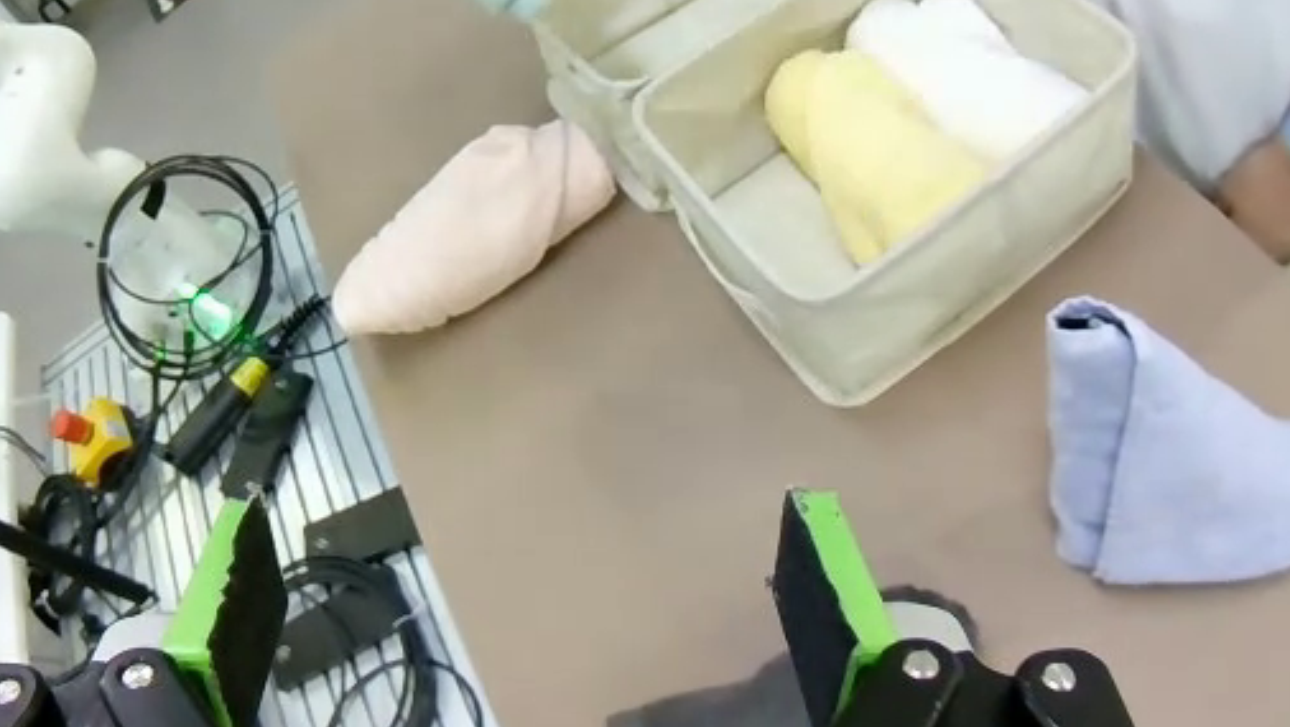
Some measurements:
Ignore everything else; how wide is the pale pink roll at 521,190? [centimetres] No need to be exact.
10 cm.
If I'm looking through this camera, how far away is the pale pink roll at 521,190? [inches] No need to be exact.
28 in.
